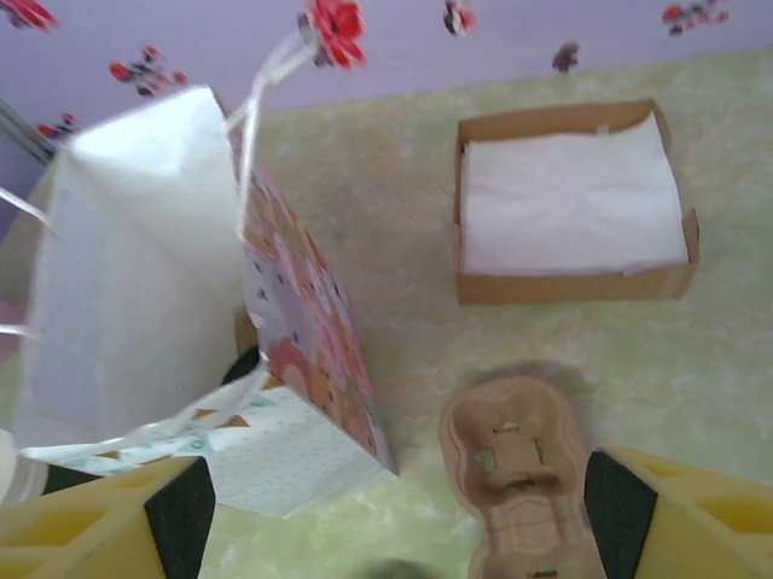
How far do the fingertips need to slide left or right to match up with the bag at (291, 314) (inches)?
Around 2.1in left.
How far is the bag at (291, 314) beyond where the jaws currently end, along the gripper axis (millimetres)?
Roughly 147mm.
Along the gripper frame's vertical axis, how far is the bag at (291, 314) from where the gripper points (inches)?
You'd move 1.6in down.
